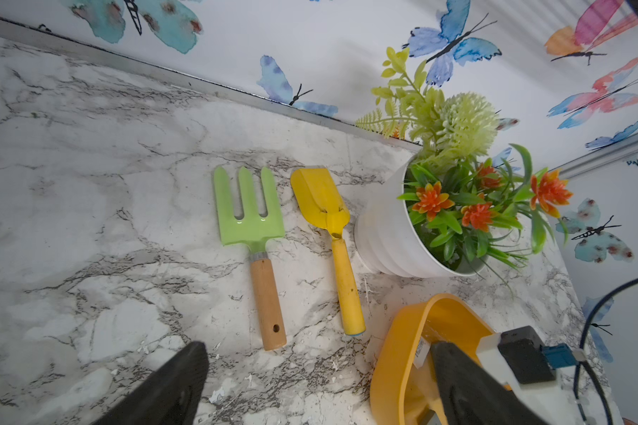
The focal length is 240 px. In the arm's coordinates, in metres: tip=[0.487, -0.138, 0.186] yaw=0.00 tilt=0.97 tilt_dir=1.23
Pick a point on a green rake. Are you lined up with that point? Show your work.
Green rake: at (247, 209)
Going straight down, the gripper lands at: (242, 338)
Offset right in the picture ≈ -0.012 m (measured parallel to the ground, though from here the point appears right of the landing spot)
Offset up in the picture ≈ 0.125 m
Picture right, in the arm's axes = (cos(yaw), sin(yaw)) = (cos(0.00), sin(0.00)) = (1.000, 0.000)
Picture up, in the arm's axes = (-sin(yaw), cos(yaw)) = (0.000, 1.000)
Move = offset right × picture right + offset up × picture up = -0.012 × (1.000, 0.000) + 0.125 × (0.000, 1.000) = (-0.012, 0.125) m
Goal = tip + move = (0.487, -0.138) + (-0.012, 0.125) = (0.475, -0.013) m
Distance to move = √((-0.012)² + 0.125²) = 0.126 m
Lined up (within 0.02 m)? 0.126 ≥ 0.02, so no
